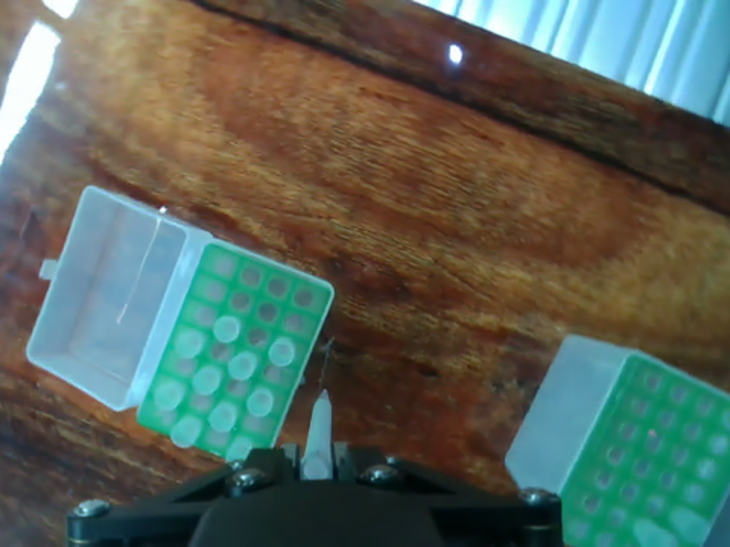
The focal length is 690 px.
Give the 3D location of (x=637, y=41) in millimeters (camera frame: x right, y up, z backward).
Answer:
(216, 184, -559)

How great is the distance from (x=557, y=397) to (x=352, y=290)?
0.174m

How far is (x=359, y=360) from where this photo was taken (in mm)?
557

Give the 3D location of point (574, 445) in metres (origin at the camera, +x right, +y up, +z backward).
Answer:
(0.133, -0.110, -0.449)

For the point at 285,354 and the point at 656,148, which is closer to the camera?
the point at 285,354

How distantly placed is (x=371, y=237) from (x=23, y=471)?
0.341 m

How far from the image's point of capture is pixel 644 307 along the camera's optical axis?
0.565 m

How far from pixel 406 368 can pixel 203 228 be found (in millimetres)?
200

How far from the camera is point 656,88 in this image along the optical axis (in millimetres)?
561

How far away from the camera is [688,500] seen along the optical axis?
0.432 meters

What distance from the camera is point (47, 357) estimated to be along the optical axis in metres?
0.470

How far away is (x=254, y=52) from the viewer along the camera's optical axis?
543mm

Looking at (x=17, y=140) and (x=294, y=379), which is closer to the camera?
(x=294, y=379)

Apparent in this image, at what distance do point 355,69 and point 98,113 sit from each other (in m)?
0.209

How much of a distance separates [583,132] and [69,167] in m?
0.412

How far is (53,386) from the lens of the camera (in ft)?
1.798

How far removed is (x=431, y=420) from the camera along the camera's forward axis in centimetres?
56.1

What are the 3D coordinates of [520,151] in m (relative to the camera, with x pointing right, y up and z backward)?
(0.124, 0.098, -0.556)

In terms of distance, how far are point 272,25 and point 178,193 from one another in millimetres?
154

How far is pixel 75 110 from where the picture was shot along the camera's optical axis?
539 millimetres
